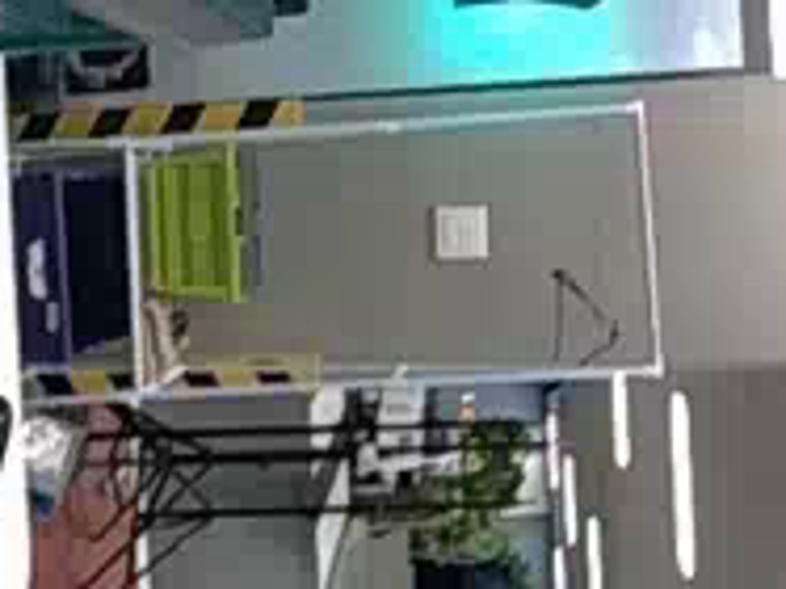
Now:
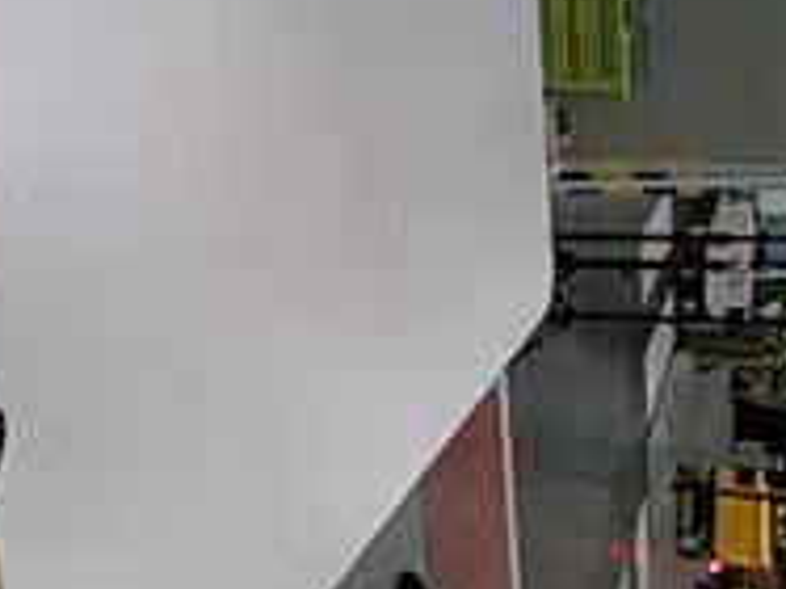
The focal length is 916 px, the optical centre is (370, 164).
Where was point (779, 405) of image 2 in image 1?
[455, 561]
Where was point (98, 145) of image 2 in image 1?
out of view
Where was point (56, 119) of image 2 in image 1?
out of view
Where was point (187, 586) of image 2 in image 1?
out of view
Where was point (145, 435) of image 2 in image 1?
out of view
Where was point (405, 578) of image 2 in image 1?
out of view
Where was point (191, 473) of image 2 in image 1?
out of view
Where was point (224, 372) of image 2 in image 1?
out of view
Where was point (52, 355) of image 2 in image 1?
out of view
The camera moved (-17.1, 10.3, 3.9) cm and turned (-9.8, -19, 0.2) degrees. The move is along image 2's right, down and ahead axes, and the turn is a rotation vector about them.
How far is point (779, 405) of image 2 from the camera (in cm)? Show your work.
In image 1: (455, 561)
Lens distortion: small
Corrected for the turn = (455, 561) rotated by (9.8, 19, -0.2) degrees = (770, 410)
Shift in x = 770 - 779 = -9 px, too small to triangulate
Estimated depth: about 925.9 cm
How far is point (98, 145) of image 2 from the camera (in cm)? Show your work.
In image 1: out of view, so can't triangulate
Estimated depth: about 26.4 cm
